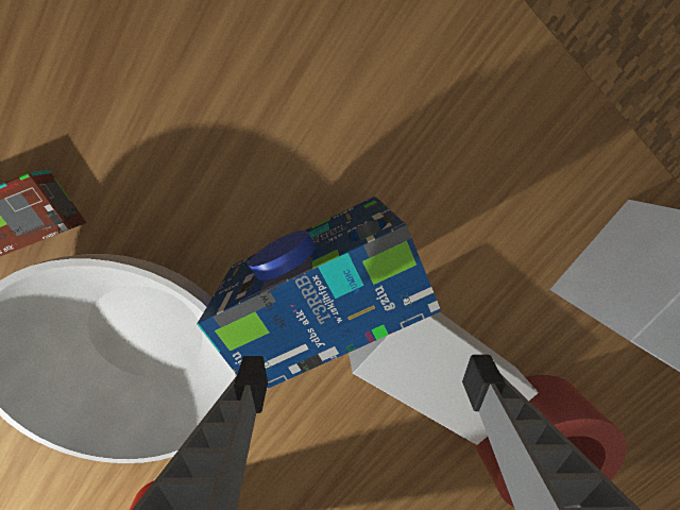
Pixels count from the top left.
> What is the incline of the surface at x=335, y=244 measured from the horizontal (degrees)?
90
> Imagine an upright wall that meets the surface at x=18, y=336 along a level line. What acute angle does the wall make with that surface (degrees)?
36
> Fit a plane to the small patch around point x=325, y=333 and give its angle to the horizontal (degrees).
0
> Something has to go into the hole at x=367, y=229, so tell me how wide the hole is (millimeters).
23
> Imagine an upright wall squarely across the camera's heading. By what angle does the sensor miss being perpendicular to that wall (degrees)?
22
